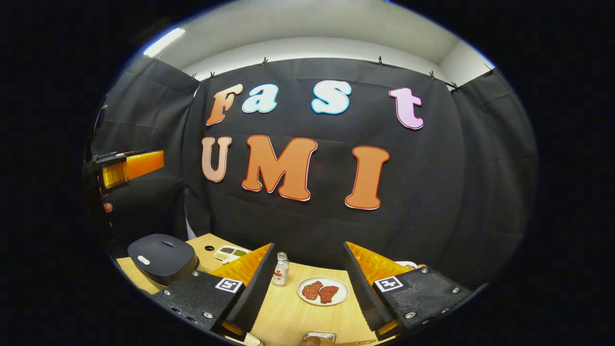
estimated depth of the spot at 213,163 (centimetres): 78.0
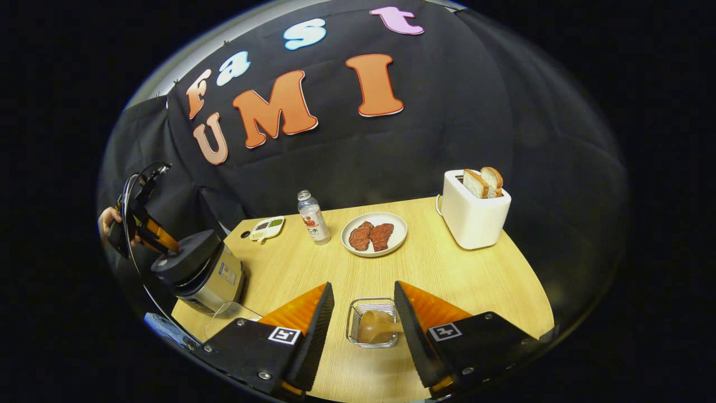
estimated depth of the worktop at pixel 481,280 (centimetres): 29.9
